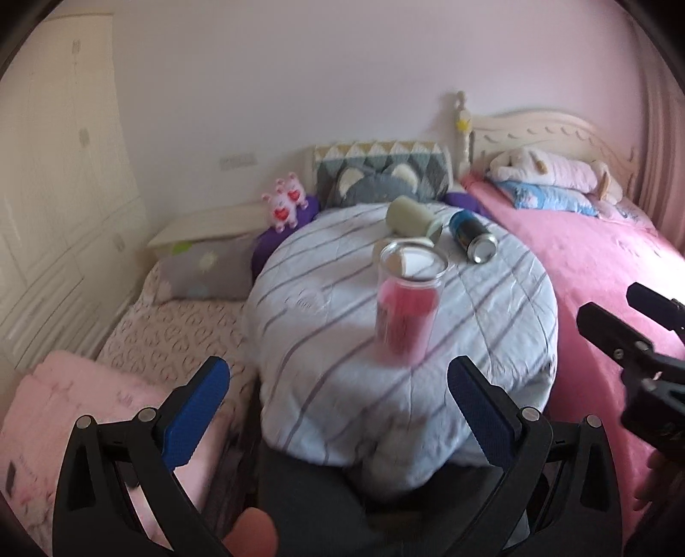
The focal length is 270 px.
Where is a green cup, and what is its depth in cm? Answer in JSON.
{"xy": [411, 214], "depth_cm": 49.5}
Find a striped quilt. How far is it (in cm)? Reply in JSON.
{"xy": [334, 334], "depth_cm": 34.6}
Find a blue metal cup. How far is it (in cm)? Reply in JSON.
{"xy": [473, 236], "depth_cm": 41.8}
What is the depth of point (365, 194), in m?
1.115
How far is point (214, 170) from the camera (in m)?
1.463
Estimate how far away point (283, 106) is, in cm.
120.7
